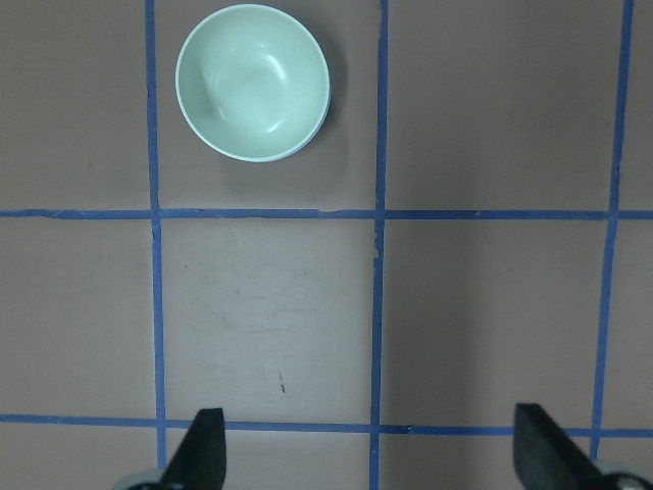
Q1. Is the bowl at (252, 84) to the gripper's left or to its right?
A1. Confirmed: left.

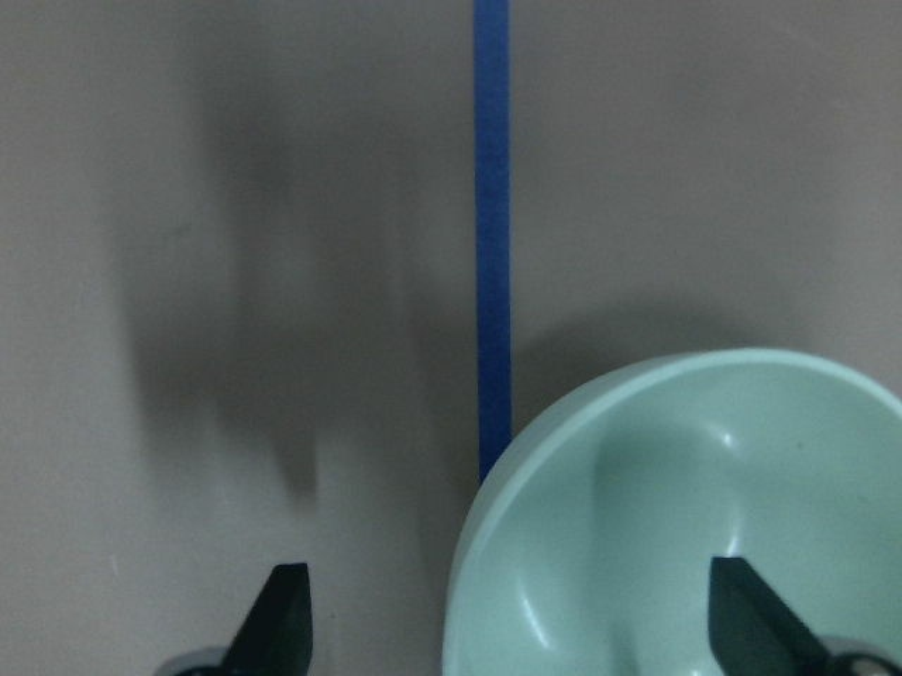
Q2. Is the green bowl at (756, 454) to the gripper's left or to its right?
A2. Confirmed: right.

